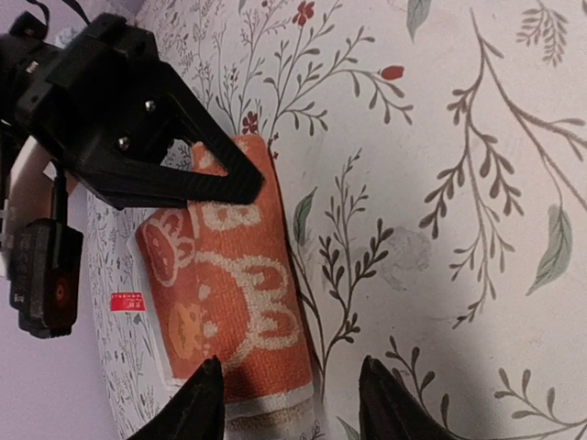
[request] I want to know how far pixel <108, 195> is from the camera.
[reply] 14.1 cm
[request] Is pixel <263, 219> less than 30 cm out from the lens?
[reply] Yes
[request] depth check: pixel <48, 103> beyond pixel <251, 61>?
[reply] No
[request] Going by depth from the camera, is pixel <513, 110> the nearer one relative to pixel <347, 166>?
[reply] Yes
[request] Give me the range from the camera to pixel <488, 344>.
[reply] 8.2 cm
[request] Please determine how far apart pixel <347, 166> and pixel <513, 110> are.
[reply] 7.0 cm
[request] How far do you reckon pixel <48, 103> is from pixel <263, 219>?
[reply] 10.5 cm
